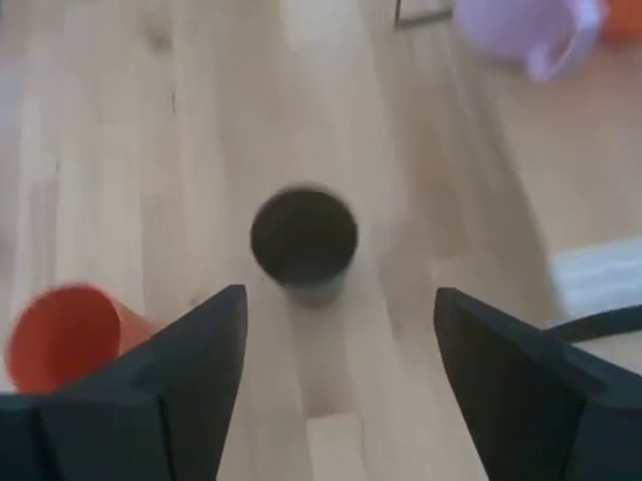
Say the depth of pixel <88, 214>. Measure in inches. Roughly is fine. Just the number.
18

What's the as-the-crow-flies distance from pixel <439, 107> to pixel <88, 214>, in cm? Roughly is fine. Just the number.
40

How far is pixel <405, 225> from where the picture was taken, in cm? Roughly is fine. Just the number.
44

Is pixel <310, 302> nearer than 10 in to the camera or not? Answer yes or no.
no

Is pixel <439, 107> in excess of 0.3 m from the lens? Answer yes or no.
yes

